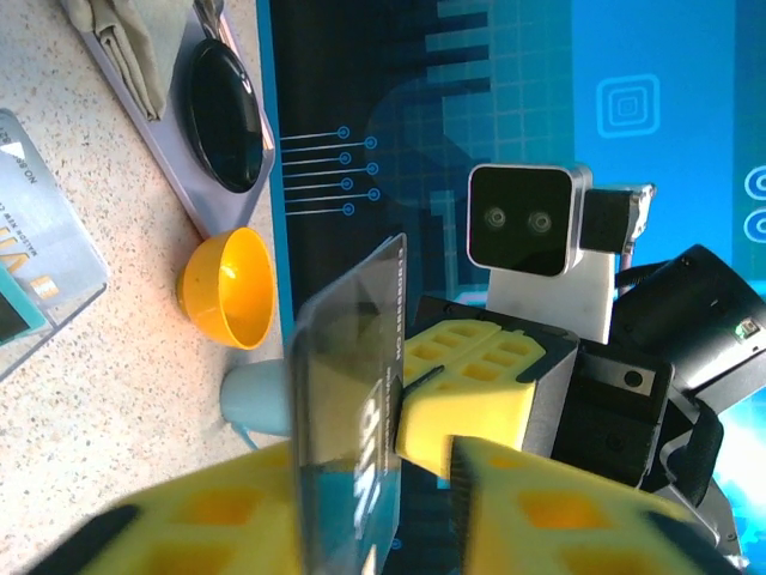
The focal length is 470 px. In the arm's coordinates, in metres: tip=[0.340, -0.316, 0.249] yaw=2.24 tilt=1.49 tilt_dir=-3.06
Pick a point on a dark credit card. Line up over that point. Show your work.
Dark credit card: at (347, 407)
Going straight down, the gripper lands at: (366, 458)
Error right in the image ≈ -0.020 m
Error up in the image ≈ 0.005 m
Image right, in the arm's axes = (cos(yaw), sin(yaw)) = (cos(2.24), sin(2.24)) = (-0.620, 0.784)
Image up, in the arm's axes = (-sin(yaw), cos(yaw)) = (-0.784, -0.620)
Move = error right × image right + error up × image up = -0.020 × (-0.620, 0.784) + 0.005 × (-0.784, -0.620) = (0.008, -0.019) m
Goal = tip + move = (0.340, -0.316) + (0.008, -0.019) = (0.348, -0.335) m
Distance to move = √(0.008² + (-0.019)²) = 0.021 m
Already lined up (within 0.02 m)? 0.021 ≥ 0.02, so no
